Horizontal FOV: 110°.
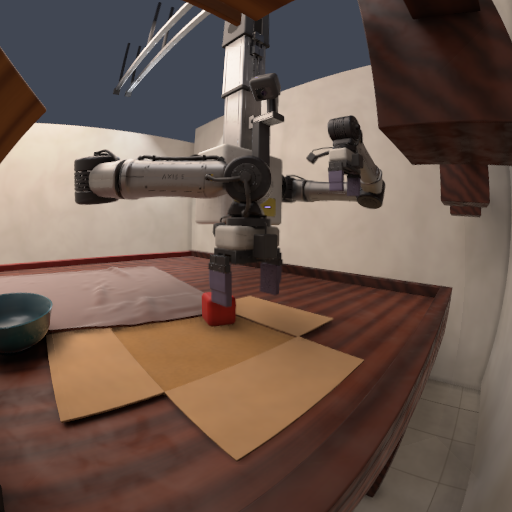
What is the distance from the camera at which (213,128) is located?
282.6 centimetres

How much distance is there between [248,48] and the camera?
858mm

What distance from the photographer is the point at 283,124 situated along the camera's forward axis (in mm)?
2122

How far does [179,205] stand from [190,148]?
29.35 inches

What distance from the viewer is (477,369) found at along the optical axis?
114.9cm

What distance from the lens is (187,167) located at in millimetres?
389

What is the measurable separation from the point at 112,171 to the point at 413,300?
712 millimetres

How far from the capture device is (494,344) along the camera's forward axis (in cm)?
105.4

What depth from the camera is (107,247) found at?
2510 millimetres

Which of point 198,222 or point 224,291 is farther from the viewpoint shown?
point 198,222

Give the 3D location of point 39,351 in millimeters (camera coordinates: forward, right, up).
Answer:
(268, -302, -133)

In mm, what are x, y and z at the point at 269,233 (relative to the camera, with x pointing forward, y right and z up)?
(409, 21, 35)

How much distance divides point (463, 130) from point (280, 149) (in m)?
2.149

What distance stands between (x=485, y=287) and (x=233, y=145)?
155.0 cm

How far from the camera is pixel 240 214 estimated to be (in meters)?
0.384

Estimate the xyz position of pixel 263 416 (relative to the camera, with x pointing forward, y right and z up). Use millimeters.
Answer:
(208, 7, -143)

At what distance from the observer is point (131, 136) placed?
8.296 feet

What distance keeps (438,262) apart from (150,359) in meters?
1.635

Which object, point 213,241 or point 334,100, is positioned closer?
point 334,100

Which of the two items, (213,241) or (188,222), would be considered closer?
(213,241)

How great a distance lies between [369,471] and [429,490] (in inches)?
40.97

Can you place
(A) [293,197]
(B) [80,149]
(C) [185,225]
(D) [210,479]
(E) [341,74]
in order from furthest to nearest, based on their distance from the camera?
(C) [185,225]
(B) [80,149]
(E) [341,74]
(A) [293,197]
(D) [210,479]

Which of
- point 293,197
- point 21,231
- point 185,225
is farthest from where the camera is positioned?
point 185,225
